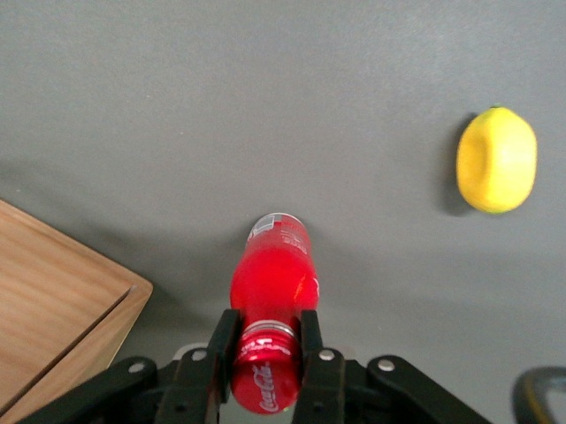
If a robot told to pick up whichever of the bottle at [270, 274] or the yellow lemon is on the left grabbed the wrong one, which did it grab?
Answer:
the yellow lemon
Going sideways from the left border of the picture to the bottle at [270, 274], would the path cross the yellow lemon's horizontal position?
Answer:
no
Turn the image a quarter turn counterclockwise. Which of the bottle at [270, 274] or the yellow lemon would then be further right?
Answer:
the bottle
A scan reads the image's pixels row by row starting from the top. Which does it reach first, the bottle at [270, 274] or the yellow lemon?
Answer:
the yellow lemon
